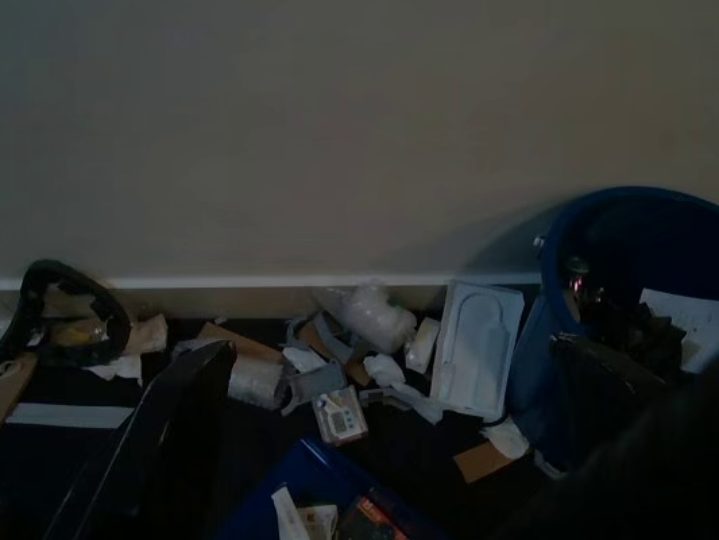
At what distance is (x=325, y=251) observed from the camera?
0.653 meters

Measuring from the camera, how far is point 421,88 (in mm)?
467

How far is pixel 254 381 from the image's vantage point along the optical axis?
0.672m

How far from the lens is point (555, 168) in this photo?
1.786 feet

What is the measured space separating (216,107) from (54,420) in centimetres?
45.3

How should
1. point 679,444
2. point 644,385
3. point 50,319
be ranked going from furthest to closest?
point 50,319, point 644,385, point 679,444

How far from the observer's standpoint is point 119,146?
516 mm

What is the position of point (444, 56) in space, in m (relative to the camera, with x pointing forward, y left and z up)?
(0.443, -0.068, 0.174)

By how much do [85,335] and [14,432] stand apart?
0.138m

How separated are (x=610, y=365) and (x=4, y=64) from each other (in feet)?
1.726

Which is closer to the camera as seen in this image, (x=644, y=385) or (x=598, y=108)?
(x=644, y=385)

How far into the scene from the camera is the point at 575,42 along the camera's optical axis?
1.424 ft

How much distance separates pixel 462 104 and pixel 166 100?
0.260 meters

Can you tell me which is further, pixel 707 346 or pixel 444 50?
pixel 707 346

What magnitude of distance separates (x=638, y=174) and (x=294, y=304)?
429 mm

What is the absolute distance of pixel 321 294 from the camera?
2.321 ft

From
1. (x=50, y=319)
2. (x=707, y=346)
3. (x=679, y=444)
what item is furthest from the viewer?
(x=50, y=319)

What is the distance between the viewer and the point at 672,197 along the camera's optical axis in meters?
0.556

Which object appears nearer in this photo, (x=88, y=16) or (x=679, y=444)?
(x=679, y=444)

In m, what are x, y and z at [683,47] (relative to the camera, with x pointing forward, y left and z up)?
(0.440, -0.259, 0.178)

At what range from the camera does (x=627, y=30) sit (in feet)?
1.400

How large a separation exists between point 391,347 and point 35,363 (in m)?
0.463

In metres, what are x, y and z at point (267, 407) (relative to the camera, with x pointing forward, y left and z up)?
(0.677, 0.115, -0.169)
